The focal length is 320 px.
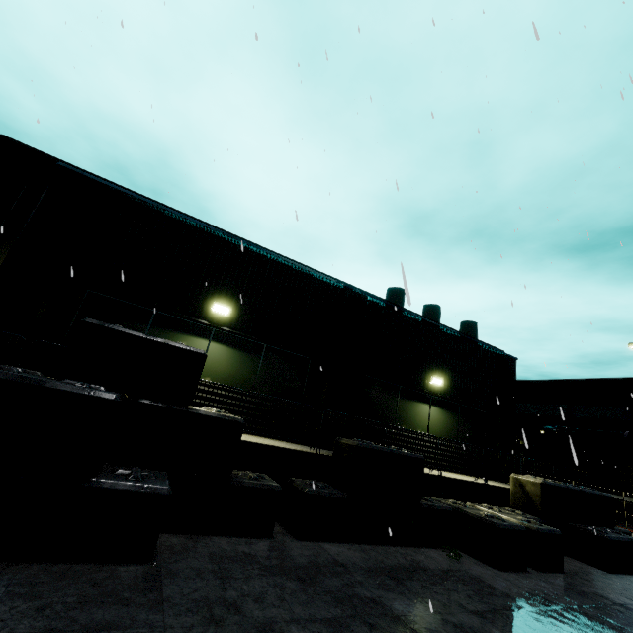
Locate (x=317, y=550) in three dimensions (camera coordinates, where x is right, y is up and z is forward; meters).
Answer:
(0.03, -4.02, 5.45)

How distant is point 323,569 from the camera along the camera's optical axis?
4.77 m

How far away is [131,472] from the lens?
14.3 feet

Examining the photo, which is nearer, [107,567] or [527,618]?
[107,567]

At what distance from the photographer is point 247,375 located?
28.6ft

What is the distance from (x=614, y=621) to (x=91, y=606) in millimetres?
7646

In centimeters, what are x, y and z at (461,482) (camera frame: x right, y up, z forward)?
(414, -473, 904)

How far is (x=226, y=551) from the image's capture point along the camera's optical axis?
4660 millimetres

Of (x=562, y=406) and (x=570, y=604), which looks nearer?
(x=570, y=604)

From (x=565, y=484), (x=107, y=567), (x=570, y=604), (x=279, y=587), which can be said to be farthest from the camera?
(x=565, y=484)

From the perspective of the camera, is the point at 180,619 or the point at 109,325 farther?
the point at 109,325

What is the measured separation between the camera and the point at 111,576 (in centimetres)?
348

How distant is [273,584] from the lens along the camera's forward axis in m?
4.04

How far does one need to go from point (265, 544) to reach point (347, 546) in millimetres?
1692

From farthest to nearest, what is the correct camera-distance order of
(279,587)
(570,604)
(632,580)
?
(632,580)
(570,604)
(279,587)

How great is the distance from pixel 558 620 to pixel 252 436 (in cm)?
636

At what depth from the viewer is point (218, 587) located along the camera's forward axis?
3.71 meters

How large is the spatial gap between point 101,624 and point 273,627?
5.18 feet

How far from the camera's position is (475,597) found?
4918 millimetres

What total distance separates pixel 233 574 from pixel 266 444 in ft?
9.10

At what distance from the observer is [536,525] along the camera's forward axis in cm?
750

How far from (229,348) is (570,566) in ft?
33.7

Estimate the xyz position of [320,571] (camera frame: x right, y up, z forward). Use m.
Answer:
(0.07, -3.77, 4.69)
